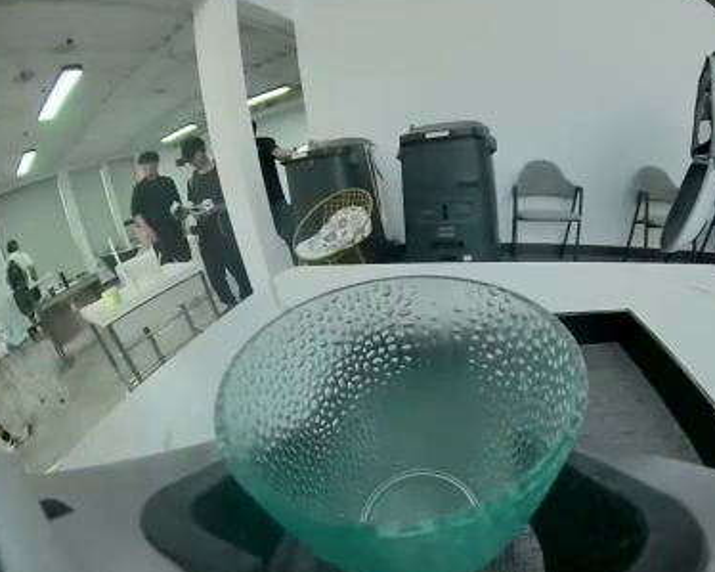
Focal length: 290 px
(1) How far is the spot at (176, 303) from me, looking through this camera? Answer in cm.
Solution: About 164.5 cm from the camera.
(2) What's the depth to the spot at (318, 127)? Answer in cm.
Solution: 255.2 cm from the camera.
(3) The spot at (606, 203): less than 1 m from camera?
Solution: no
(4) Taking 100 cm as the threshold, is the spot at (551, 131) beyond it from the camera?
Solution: yes
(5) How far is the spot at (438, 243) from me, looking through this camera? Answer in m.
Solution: 1.755 m from the camera.
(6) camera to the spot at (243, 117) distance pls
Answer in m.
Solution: The camera is 1.915 m from the spot at (243, 117).
